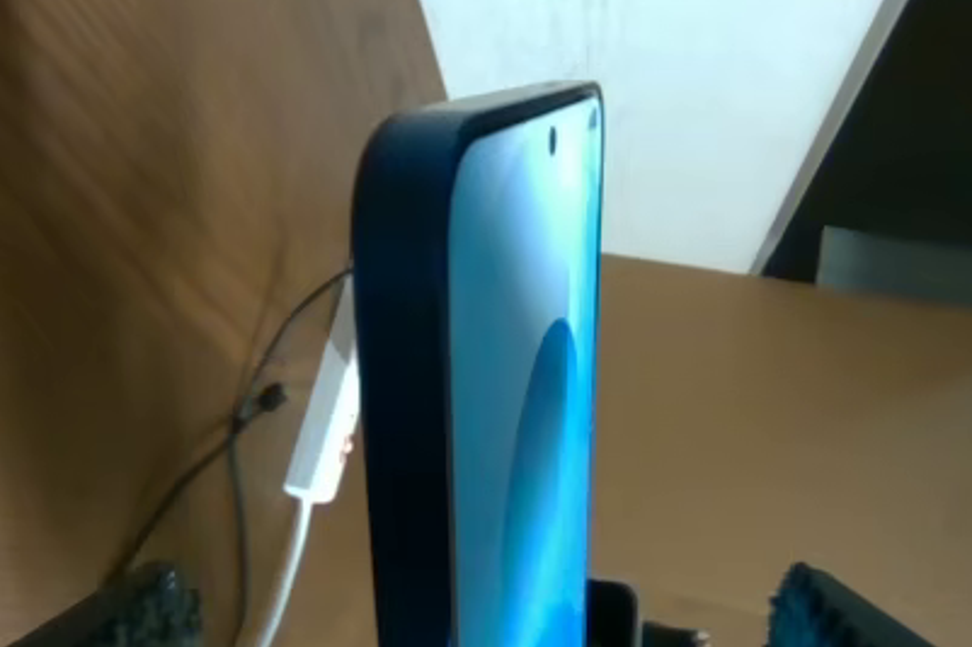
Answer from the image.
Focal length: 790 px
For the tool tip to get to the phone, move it 0 mm left, 52 mm up and 10 mm back.
